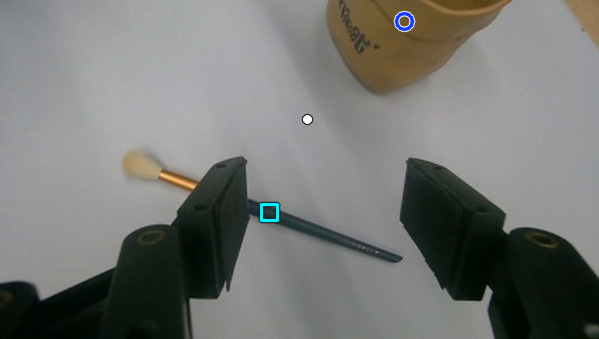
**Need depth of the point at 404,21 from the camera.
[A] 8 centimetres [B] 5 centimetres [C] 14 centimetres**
[C] 14 centimetres

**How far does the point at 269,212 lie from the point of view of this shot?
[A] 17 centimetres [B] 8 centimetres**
[A] 17 centimetres

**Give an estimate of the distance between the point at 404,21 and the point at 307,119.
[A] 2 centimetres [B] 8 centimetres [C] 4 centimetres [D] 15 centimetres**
[B] 8 centimetres

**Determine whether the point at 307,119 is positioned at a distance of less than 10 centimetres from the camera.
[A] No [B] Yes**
[A] No

